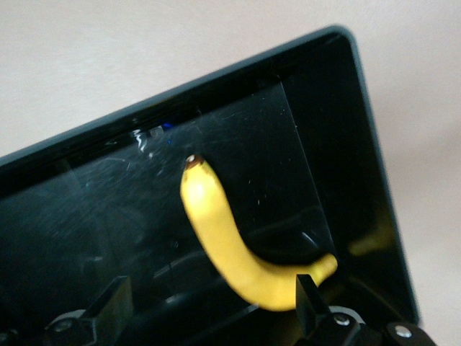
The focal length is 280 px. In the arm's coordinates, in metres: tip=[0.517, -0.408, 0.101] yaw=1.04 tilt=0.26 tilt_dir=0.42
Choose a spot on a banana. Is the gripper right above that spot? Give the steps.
Banana: pixel (266, 284)
Spot straight below the gripper: (202, 231)
Offset right in the picture ~ 0.057 m
Offset up in the picture ~ -0.058 m
Picture right, in the arm's axes = (cos(yaw), sin(yaw)) = (cos(1.04), sin(1.04)) = (0.506, 0.862)
Picture up, in the arm's axes = (-sin(yaw), cos(yaw)) = (-0.862, 0.506)
Move = offset right * picture right + offset up * picture up = 0.057 * (0.506, 0.862) + (-0.058) * (-0.862, 0.506) = (0.079, 0.020) m
New position = tip + move = (0.517, -0.408) + (0.079, 0.020) = (0.596, -0.388) m
Distance to move = sqrt(0.079**2 + 0.020**2) = 0.081 m
Lined up (within 0.02 m)? 0.081 >= 0.02, so no
